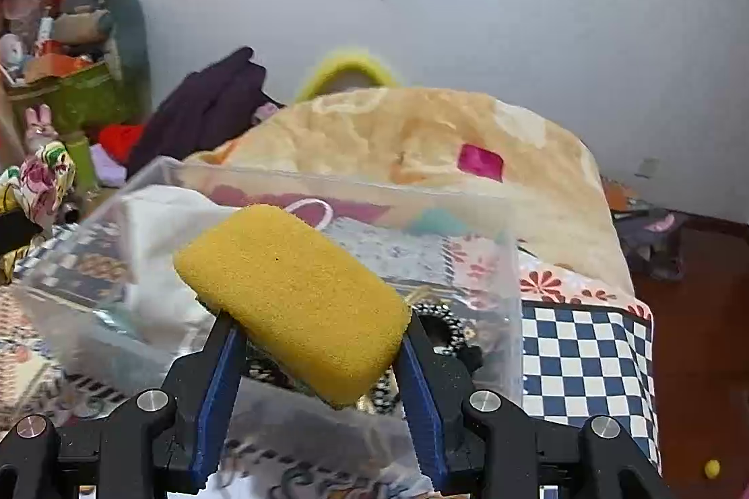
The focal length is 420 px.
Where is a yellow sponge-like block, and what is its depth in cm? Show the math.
Location: (298, 293)
Endpoints: (256, 342), (335, 245)
Apparent size = sqrt((335 - 256)^2 + (342 - 245)^2) = 125 px
Real size ≈ 3.5 cm
Depth = focal length * real size / apparent size = 420 * 3.5 / 125 = 11.8 cm
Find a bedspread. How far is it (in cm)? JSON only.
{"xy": [380, 135], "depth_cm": 74.9}
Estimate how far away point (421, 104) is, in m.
0.755
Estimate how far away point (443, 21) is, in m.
1.302
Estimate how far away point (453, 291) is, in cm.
27.5
